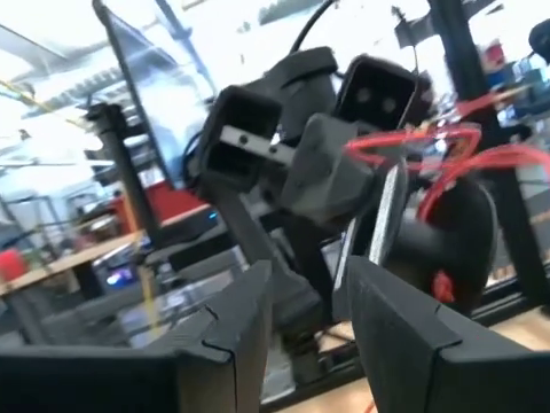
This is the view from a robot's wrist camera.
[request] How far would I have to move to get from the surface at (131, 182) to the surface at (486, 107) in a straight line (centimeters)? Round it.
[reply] 79 cm
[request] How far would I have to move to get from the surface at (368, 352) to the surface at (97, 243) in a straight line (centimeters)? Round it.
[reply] 240 cm
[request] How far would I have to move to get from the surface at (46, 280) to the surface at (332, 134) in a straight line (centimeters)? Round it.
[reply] 255 cm
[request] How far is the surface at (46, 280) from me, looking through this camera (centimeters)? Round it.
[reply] 227 cm
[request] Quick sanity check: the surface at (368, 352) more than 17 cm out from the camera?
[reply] Nope
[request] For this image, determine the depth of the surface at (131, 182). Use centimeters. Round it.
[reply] 94 cm
